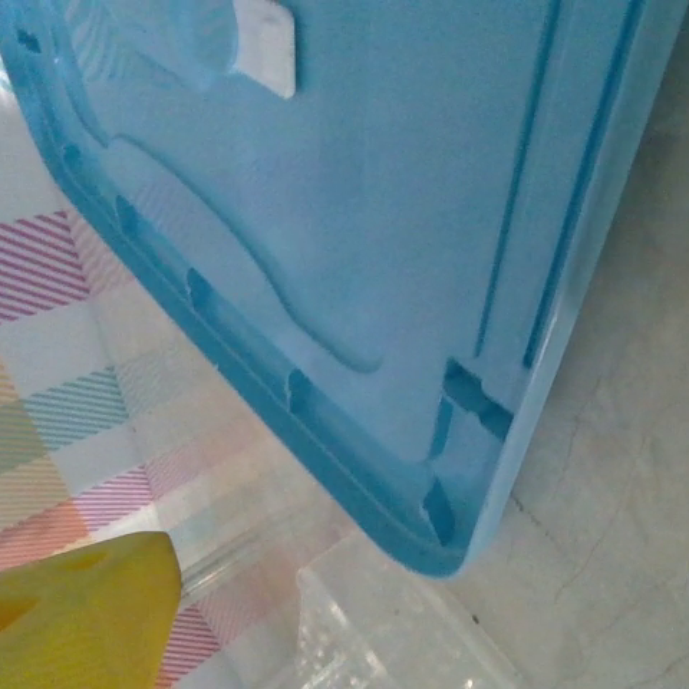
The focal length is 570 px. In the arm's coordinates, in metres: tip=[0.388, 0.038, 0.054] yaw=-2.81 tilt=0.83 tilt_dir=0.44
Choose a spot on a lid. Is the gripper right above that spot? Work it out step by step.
Lid: pixel (362, 194)
Spot straight below the gripper: (578, 448)
Offset right in the image: about -0.058 m
Offset up in the image: about 0.042 m
Image right, in the arm's axes = (cos(yaw), sin(yaw)) = (cos(-2.81), sin(-2.81)) = (-0.946, -0.326)
Image up, in the arm's axes = (-sin(yaw), cos(yaw)) = (0.326, -0.946)
Move = offset right * image right + offset up * image up = -0.058 * (-0.946, -0.326) + 0.042 * (0.326, -0.946) = (0.069, -0.021) m
Target = tip + move = (0.388, 0.038) + (0.069, -0.021) = (0.457, 0.017) m
Length of the move = sqrt(0.069^2 + (-0.021)^2) = 0.072 m
Lined up (within 0.02 m)? 0.072 >= 0.02, so no
